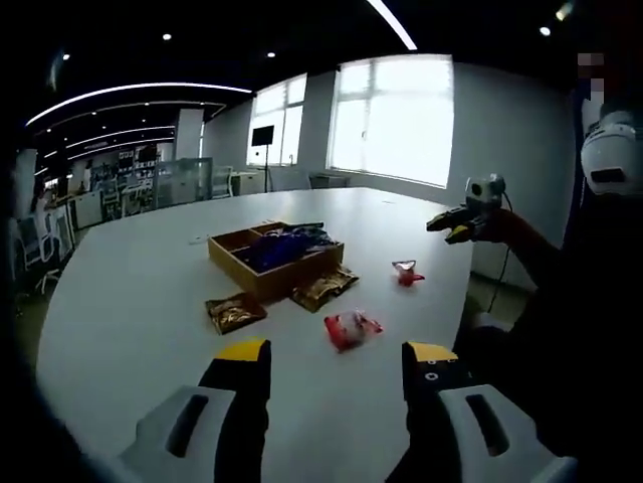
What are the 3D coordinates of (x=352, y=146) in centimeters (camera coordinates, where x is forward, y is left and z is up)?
(268.7, -25.8, 135.9)

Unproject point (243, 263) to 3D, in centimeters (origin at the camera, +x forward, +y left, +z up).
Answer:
(32.3, 14.7, -3.0)

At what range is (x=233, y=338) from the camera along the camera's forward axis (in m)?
0.216

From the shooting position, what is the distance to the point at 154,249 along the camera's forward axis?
391 millimetres

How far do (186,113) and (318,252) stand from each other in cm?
579.4

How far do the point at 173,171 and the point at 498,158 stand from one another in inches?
111.58

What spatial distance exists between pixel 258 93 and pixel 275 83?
0.619 meters

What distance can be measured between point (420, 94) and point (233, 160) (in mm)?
4205

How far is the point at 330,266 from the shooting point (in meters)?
0.396

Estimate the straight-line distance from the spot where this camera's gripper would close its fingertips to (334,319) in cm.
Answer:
12.7

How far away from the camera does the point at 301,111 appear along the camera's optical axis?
9.894 ft

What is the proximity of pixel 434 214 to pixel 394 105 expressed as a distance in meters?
1.916

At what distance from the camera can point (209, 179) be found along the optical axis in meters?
1.145

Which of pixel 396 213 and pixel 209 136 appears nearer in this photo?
pixel 396 213

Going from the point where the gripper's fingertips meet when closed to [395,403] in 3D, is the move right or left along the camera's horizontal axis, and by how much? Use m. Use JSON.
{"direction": "right", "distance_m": 0.063}

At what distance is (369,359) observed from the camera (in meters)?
0.212

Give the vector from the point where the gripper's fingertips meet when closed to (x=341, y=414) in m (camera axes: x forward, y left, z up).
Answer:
(0.021, -0.009, -0.102)

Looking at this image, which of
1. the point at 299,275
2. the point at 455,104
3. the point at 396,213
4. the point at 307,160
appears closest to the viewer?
the point at 299,275

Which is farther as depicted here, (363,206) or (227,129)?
(227,129)

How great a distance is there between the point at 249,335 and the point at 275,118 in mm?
4191

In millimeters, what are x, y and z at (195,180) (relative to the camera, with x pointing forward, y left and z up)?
(1093, 882, 411)

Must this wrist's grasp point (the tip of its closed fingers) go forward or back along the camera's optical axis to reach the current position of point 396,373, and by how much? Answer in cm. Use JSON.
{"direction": "forward", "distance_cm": 6.7}

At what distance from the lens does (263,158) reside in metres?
3.657

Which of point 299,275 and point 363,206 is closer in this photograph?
point 299,275

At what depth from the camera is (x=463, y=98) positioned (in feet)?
5.202

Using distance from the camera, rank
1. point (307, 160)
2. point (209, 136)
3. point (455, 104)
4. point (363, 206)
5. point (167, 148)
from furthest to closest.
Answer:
1. point (209, 136)
2. point (167, 148)
3. point (307, 160)
4. point (455, 104)
5. point (363, 206)

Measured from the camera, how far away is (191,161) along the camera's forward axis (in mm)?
1061
